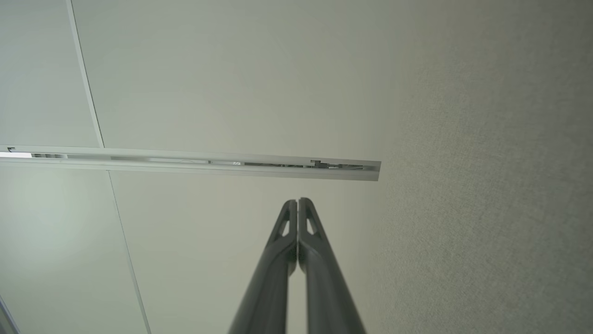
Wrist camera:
Q1. please estimate depth for point (227, 93)
Give it in inches. Reply in plain English.
A1. Its depth is about 28.7 inches.

Q2. am i right that point (515, 166) is further from camera than point (205, 162)
Write 1 for yes and 0 for no.
A2. 0

Q3. what's the gap in depth from point (463, 106) to point (77, 285)
Give it in inches. Reply in plain English.
A3. By about 28.8 inches.

Q4. point (514, 146) further from lens than point (341, 27)
Write 1 for yes and 0 for no.
A4. 0

Q5. Estimate the distance that separates point (515, 166) and point (205, 162). Give it in inches. Reply in plain English.
A5. It comes to 30.7 inches.

